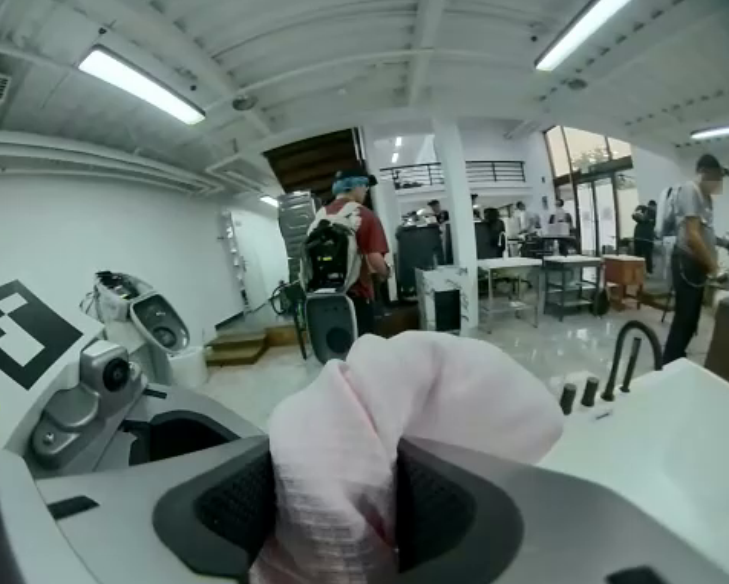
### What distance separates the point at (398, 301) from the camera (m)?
3.052 m.

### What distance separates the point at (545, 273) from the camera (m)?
2.751 m.

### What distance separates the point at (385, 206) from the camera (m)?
2.887 m.

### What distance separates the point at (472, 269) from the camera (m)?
2.656 m.

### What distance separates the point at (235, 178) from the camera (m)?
3.123 m.

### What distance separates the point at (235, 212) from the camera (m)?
4.061 m.

